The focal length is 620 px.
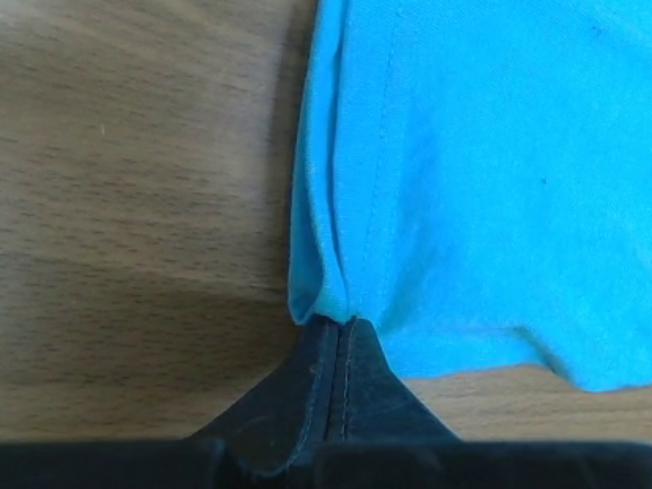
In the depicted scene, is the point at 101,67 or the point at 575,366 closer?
the point at 101,67

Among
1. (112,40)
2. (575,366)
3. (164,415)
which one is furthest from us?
(575,366)

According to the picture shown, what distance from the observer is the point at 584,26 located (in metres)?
0.154

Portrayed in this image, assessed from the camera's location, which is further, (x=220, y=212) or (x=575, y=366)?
(x=575, y=366)

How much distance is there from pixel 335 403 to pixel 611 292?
119mm

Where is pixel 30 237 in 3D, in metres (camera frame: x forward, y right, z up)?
(0.125, -0.058, 0.001)

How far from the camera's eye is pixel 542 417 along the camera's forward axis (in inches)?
7.36

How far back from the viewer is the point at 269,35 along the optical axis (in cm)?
13.2

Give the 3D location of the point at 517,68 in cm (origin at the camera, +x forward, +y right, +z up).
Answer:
(15.1, 4.8, 4.4)

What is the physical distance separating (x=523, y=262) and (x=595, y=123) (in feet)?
0.140

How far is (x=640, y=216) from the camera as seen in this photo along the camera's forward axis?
0.578 feet

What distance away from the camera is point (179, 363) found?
5.57 inches

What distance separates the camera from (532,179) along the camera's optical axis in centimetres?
16.0

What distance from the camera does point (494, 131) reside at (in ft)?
0.503

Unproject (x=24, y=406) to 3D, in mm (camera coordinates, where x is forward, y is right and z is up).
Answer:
(132, -63, -34)

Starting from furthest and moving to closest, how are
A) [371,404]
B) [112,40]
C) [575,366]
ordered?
[575,366] → [112,40] → [371,404]

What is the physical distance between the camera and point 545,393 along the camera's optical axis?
18.5cm

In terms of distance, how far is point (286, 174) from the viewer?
0.460 ft

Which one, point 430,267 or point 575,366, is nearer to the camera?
point 430,267

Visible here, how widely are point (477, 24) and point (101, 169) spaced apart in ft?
0.296

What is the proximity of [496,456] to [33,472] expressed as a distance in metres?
0.025

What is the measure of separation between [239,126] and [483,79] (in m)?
0.061

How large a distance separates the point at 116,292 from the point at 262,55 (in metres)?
0.059
